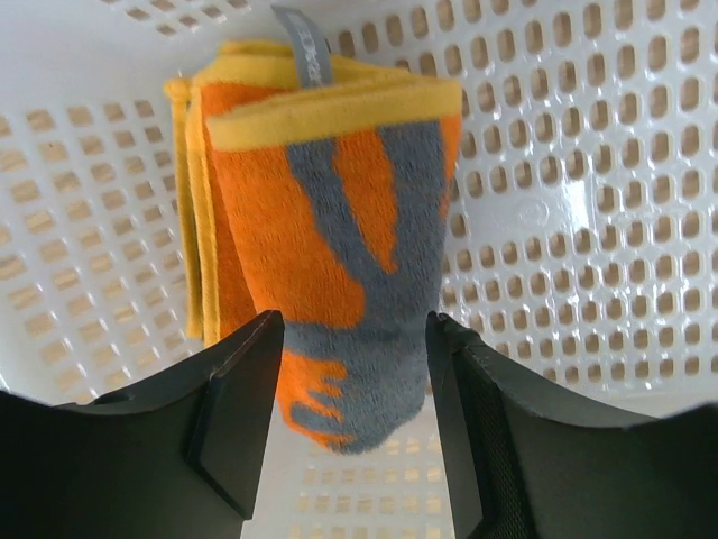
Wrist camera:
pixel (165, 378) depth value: 0.087 m
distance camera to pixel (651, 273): 0.181 m
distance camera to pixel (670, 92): 0.157 m
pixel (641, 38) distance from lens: 0.154 m
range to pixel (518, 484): 0.067 m
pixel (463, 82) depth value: 0.170 m
